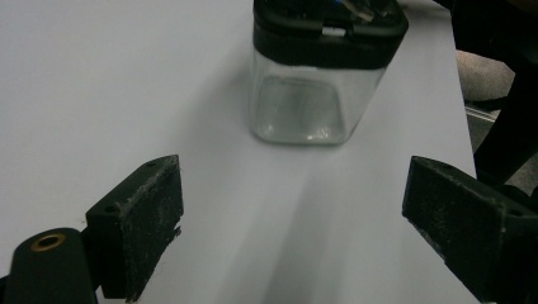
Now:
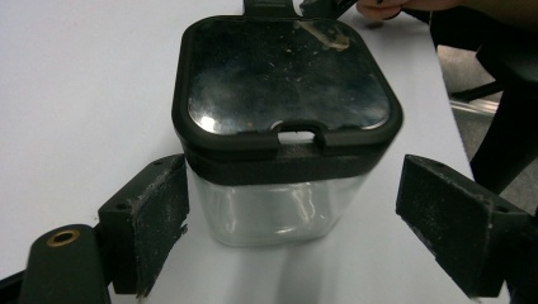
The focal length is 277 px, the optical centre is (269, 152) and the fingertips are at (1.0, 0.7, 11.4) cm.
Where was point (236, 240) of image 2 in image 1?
[269, 136]
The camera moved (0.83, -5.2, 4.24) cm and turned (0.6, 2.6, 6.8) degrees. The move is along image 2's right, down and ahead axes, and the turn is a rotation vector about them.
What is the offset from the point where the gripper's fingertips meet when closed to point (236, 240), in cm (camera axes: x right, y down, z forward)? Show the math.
Same point in image 1: (269, 136)
Lens distortion: small
With the camera's turn undone = (269, 136) rotated by (-0.6, -2.6, -6.8) degrees = (255, 140)
Disparity in y = 140 - 240 = -100 px
Pixels from centre = 140 - 152 = -12 px
Depth = (focal length * move down - pixels from centre * move ahead) / disparity = (277 * (-5.2) - (-12) * 4.24) / (-100) = (-1440.4 - (-50.88)) / (-100) = -1389.52 / (-100) = 13.9 cm
Right of the camera = (x - centre x) * depth / focal length = (236 - 269) * 13.9 / 277 = -1.7 cm
Down from the camera = (y - centre y) * depth / focal length = (240 - 152) * 13.9 / 277 = 4.4 cm
From the fingertips = (right, down, depth) - fingertips = (-1.7, 4.4, 13.9) - (1.0, 0.7, 11.4) = (-2.7, 3.7, 2.5) cm
If I closed now, would that point be between the fingertips? no
